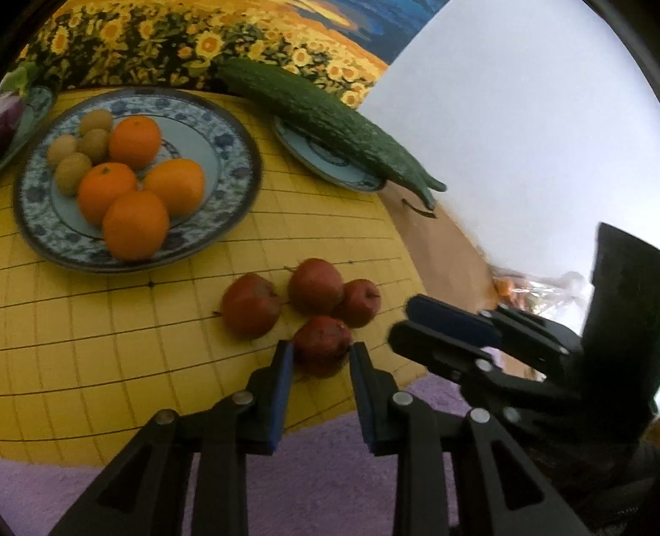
Of the point at column 430, row 323 and the point at column 288, row 216, which sits deeper in the scene? Answer in a sentence. Answer: The farther one is the point at column 288, row 216.
Tell me how far into the scene the point at column 262, row 417 sits, measured from the camera. Report lengths in meters. Answer in a sentence. Answer: I'd estimate 0.069 meters.
What is the depth value of the point at column 206, row 91 (meters)? Tell me briefly. Answer: Maybe 0.212 meters.
Could you work out the distance between the point at column 288, row 216 and the point at column 430, row 323 (meters)? Tell me briefly. Answer: ~0.122 meters
how far apart the point at column 107, row 259 and the point at column 151, row 222
Report lengths in meters. Tell me briefly. Answer: Straight line: 0.032 meters.
What is the depth value of the point at column 107, row 259 (meters)? Answer in a sentence. Answer: It's about 0.087 meters away.
What depth does the camera see the point at column 151, row 222 at (meters)? Answer in a sentence. Answer: It's about 0.089 meters away.
